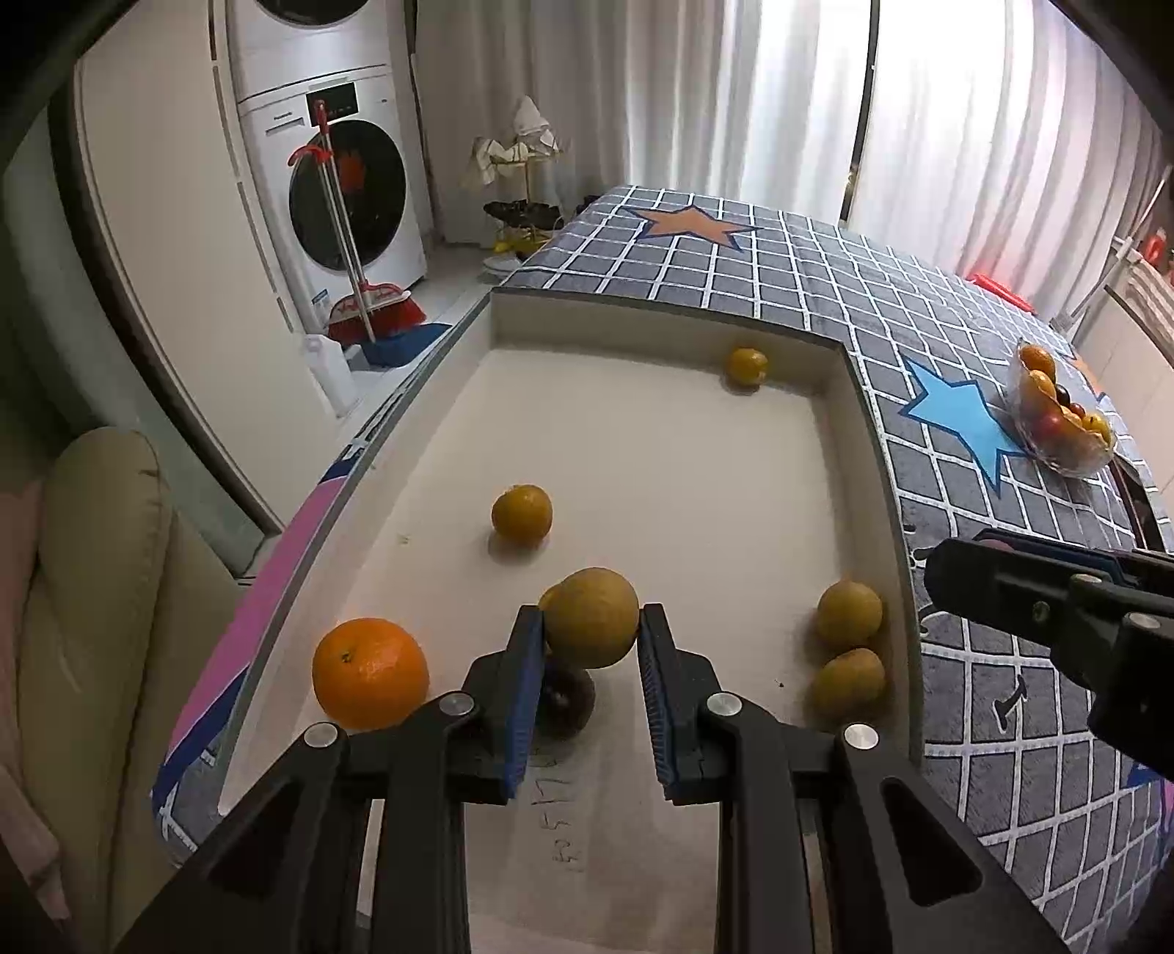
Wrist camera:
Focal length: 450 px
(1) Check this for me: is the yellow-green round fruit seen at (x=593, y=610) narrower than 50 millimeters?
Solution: Yes
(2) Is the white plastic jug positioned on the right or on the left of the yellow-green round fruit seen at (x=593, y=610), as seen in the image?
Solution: Left
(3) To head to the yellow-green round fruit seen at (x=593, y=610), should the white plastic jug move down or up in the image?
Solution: Down
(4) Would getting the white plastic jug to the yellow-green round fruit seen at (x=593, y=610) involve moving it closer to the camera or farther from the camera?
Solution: Closer
